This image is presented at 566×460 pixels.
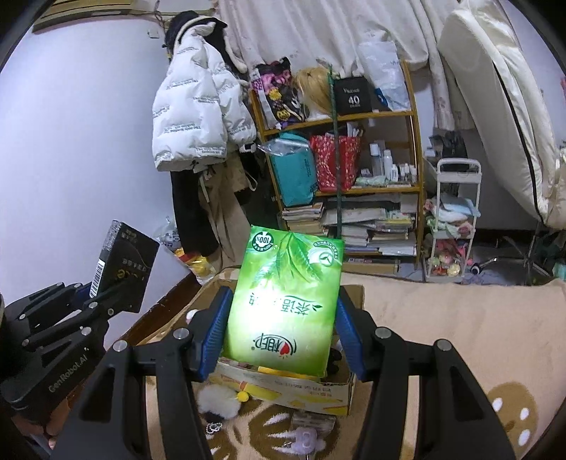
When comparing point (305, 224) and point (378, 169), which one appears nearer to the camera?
point (378, 169)

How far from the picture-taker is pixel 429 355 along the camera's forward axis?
0.062 m

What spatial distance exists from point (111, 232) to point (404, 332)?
1.308 ft

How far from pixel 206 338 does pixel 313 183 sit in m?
0.941

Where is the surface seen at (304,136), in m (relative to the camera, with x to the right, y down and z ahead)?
(0.100, -0.439, 0.899)

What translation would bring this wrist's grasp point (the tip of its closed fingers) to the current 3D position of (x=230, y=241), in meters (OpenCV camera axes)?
(-0.279, -0.002, 1.017)

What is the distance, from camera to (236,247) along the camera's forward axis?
1161 mm

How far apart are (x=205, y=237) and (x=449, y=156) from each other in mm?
1119

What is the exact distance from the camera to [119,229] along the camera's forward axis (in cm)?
12.4

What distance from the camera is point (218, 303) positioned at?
0.100 m

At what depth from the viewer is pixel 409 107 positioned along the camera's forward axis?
2.113 feet

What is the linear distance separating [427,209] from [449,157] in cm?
28.5

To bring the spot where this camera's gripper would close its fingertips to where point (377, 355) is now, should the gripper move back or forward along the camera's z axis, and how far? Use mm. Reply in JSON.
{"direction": "back", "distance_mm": 63}

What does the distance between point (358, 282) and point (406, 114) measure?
692 mm

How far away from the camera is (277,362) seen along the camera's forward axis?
0.087 m

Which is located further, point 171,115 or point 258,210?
point 258,210

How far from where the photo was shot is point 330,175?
908 millimetres

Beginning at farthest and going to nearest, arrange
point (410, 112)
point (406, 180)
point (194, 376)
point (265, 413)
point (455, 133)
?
point (406, 180) > point (410, 112) > point (455, 133) > point (265, 413) > point (194, 376)

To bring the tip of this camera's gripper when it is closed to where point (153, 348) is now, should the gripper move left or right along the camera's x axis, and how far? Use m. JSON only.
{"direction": "left", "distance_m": 0.053}

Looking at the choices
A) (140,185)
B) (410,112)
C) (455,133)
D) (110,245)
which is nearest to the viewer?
(110,245)

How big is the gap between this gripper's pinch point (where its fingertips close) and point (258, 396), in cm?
20.9

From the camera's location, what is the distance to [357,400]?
0.698 feet

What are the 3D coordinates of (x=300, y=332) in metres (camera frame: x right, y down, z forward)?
(0.008, 0.044, 0.092)

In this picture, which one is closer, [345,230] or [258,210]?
[345,230]

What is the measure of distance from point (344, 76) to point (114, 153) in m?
1.170

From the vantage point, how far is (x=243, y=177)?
1.064m

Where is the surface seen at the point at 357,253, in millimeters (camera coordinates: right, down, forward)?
(375, 92, 1039)
